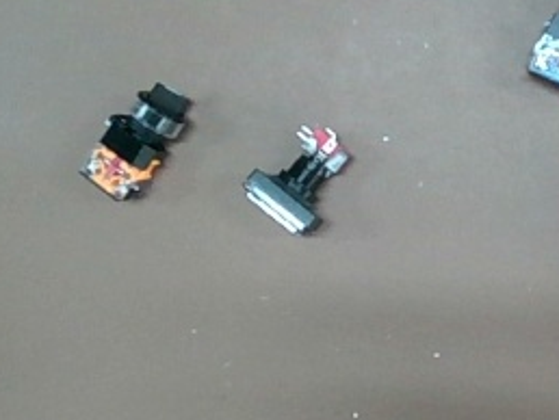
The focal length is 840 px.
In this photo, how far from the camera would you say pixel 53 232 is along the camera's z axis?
1.989 ft

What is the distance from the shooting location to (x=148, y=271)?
591 millimetres

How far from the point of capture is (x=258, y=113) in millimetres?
567

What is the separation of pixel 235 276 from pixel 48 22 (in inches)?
8.38

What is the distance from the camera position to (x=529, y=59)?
52.1 centimetres

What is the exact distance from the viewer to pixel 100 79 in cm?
59.3

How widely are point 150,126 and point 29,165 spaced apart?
10.3 cm

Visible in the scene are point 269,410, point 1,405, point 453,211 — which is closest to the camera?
point 453,211

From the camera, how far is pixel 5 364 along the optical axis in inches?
24.35

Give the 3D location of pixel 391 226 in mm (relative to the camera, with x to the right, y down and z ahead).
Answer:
(74, 11, 548)

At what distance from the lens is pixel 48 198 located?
0.606 m

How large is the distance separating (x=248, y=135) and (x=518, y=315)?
0.214 metres

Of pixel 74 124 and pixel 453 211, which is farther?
pixel 74 124

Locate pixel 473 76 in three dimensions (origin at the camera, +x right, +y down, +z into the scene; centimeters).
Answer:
(12.5, -8.7, 53.1)

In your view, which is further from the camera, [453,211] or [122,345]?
[122,345]

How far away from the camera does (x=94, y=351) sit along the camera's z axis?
0.603 m

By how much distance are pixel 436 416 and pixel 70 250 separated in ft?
0.887

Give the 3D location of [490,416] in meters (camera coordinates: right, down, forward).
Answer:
(0.138, 0.136, 0.537)

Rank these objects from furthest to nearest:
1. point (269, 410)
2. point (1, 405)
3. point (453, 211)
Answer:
point (1, 405) → point (269, 410) → point (453, 211)

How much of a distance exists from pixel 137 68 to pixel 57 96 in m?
0.059

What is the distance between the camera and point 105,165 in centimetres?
56.6

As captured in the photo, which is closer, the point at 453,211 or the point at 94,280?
the point at 453,211
